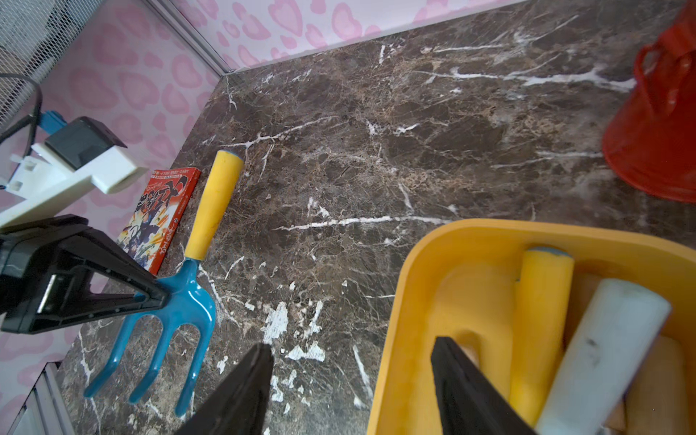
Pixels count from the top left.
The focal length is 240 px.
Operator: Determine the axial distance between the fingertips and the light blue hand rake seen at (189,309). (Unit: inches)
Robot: The light blue hand rake seen at (189,309) is 4.0 inches ahead.
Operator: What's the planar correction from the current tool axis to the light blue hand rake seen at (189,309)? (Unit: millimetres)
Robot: The sideways and vertical offset from the gripper's axis to the light blue hand rake seen at (189,309) is 148 millimetres left and 81 millimetres down.
